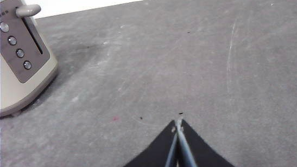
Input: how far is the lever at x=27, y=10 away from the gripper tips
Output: ~0.338m
